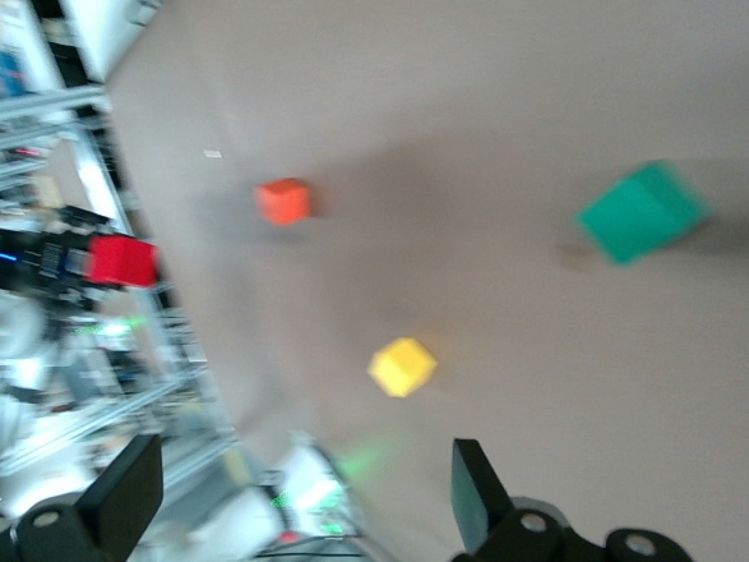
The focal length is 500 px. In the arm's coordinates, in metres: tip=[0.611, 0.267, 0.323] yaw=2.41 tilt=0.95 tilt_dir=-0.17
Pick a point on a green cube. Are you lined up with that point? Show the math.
Green cube: at (651, 208)
Going straight down, the gripper lands at: (649, 207)
Error right in the image ≈ 0.001 m
Error up in the image ≈ 0.000 m
Image right, in the arm's axes = (cos(yaw), sin(yaw)) = (cos(2.41), sin(2.41)) = (-0.744, 0.668)
Image up, in the arm's axes = (-sin(yaw), cos(yaw)) = (-0.668, -0.744)
Move = error right * image right + error up * image up = 0.001 * (-0.744, 0.668) + 0.000 * (-0.668, -0.744) = (-0.001, 0.001) m
New position = tip + move = (0.611, 0.267) + (-0.001, 0.001) = (0.610, 0.268) m
Distance to move = sqrt((-0.001)^2 + 0.001^2) = 0.001 m
Lined up (within 0.02 m)? 0.001 < 0.02, so yes
